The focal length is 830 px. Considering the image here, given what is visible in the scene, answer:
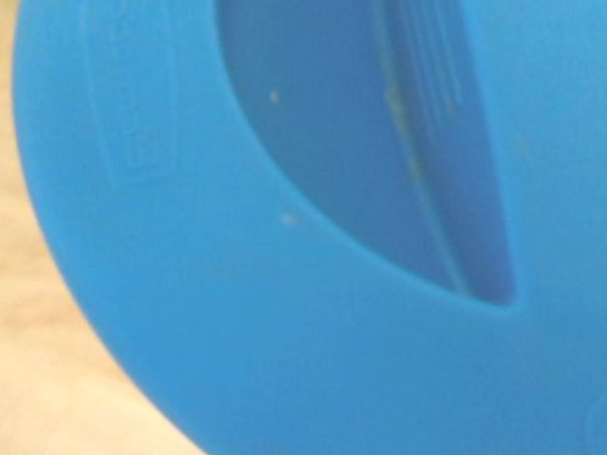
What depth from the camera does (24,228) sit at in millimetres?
382

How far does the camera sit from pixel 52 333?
0.37 meters

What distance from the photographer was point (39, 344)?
1.217ft

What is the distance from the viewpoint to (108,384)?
0.37 metres

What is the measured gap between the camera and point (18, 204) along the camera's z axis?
1.263 feet

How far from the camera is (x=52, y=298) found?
376 millimetres

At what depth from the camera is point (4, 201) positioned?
15.16 inches

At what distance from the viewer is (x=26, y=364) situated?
14.51 inches

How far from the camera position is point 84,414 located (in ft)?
1.20
